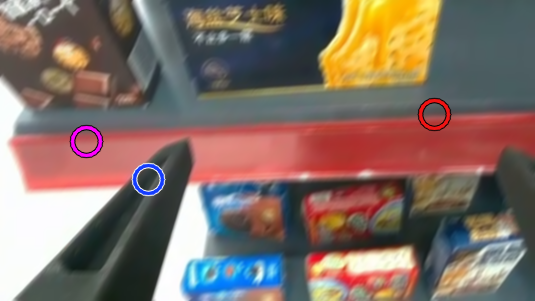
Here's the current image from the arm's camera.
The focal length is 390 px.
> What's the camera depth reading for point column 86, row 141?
0.272 metres
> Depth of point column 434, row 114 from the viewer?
0.244 metres
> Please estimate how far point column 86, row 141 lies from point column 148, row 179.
0.184 metres
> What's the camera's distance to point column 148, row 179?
0.109 metres
